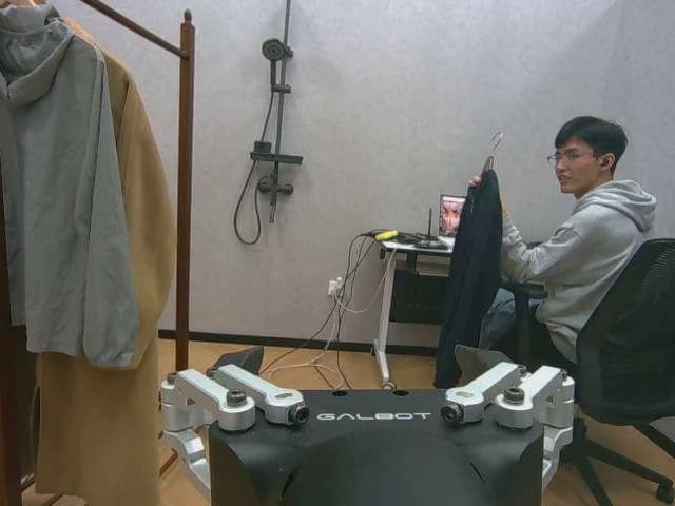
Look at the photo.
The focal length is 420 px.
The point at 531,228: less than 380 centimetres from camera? Yes
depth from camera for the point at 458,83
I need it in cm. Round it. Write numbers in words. Two hundred twenty-five centimetres
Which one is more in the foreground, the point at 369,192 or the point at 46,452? The point at 46,452
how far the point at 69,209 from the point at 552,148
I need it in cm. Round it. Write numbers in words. Two hundred thirty-six centimetres
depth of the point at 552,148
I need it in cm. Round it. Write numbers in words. Two hundred thirty-two centimetres
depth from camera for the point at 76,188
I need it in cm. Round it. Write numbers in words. Eighty centimetres
